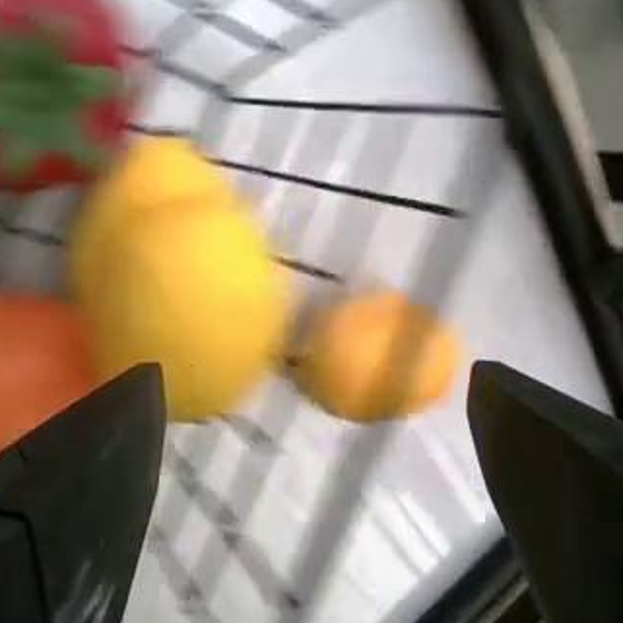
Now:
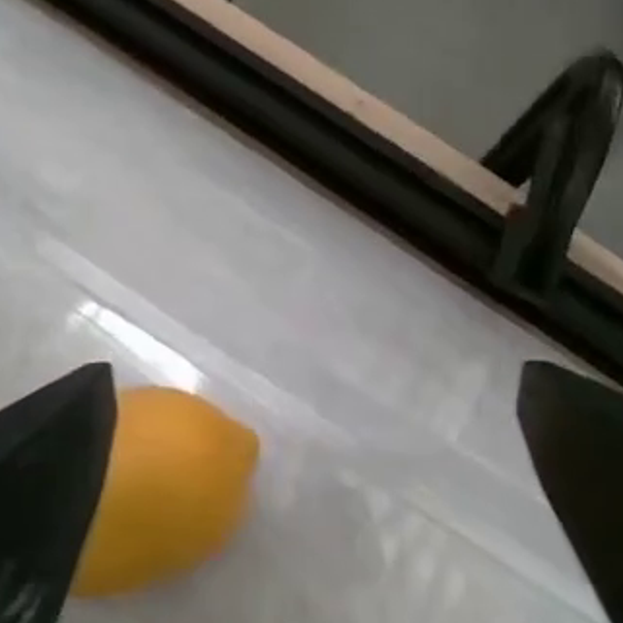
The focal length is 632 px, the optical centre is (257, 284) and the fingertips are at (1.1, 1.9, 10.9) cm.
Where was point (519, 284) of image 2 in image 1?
[603, 300]
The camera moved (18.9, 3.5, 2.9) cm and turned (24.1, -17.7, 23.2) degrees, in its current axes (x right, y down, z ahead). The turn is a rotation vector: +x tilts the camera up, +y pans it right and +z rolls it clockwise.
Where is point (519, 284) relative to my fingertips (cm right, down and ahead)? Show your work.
Match in image 1: (603, 300)
Lens distortion: small
Without the rotation = (603, 300) rotated by (-24.1, 17.7, -23.2) degrees = (983, 378)
Disparity in x = 983 − 519 = 464 px
Pixels from centre = 983 − 257 = 726 px
Depth = (focal length × move right − pixels from centre × move ahead) / disparity = (632 × 18.9 − 726 × 2.9) / 464 = (11944.8 − 2105.4) / 464 = 9839.4 / 464 = 21.2 cm
Right of the camera = (x − centre x) × depth / focal length = (519 − 257) × 21.2 / 632 = 8.8 cm
Down from the camera = (y − centre y) × depth / focal length = (284 − 284) × 21.2 / 632 = 0.0 cm
Offset = (right, down, depth) − fingertips = (8.8, 0.0, 21.2) − (1.1, 1.9, 10.9) = (7.7, -1.9, 10.3) cm
If I closed now, would that point be between the fingertips? no
